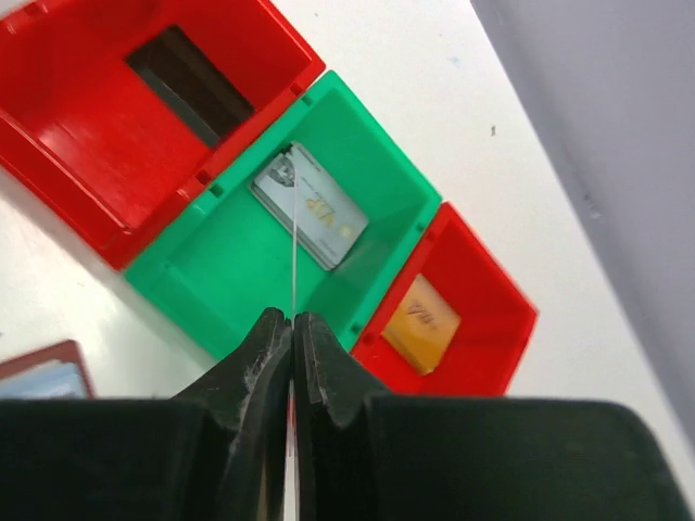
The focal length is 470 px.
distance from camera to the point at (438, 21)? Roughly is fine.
Its depth is about 50cm.
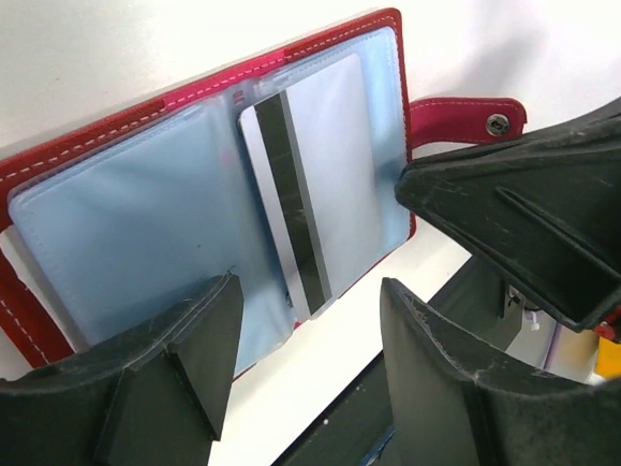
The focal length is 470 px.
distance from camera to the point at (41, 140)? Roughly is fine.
Its depth is about 11cm.
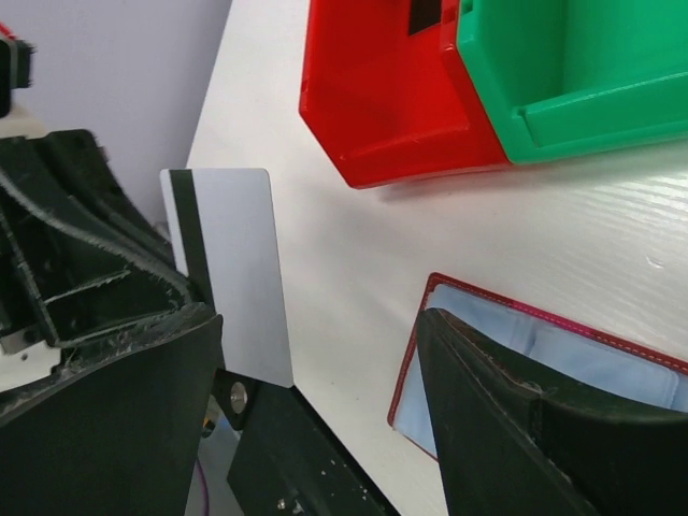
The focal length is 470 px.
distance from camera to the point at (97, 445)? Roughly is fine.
Its depth is about 7cm.
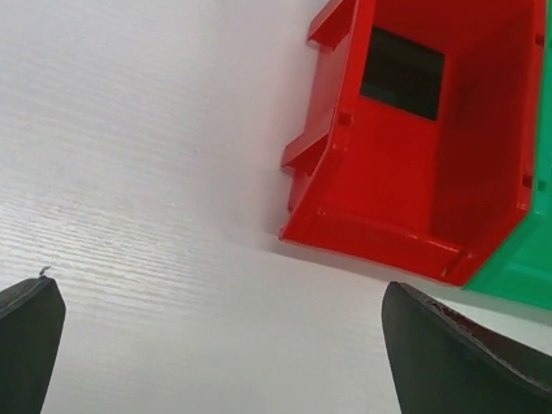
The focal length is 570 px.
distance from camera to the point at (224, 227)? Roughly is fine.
Its depth is about 33cm.
